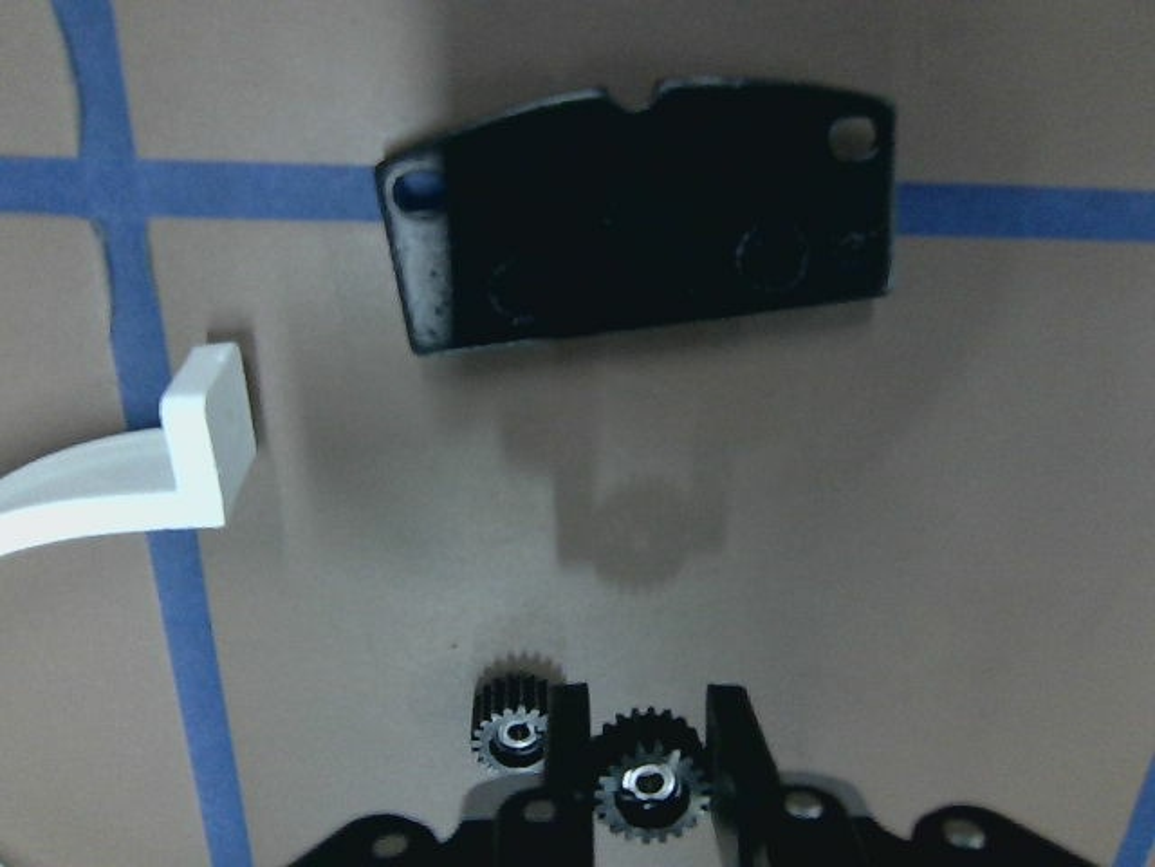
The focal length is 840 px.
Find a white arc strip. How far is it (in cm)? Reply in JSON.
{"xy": [129, 479], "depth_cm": 14.6}
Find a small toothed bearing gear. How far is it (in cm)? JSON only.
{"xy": [648, 788], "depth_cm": 15.1}
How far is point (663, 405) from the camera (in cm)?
17.0
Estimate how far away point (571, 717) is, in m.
0.144
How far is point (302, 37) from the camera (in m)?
0.139
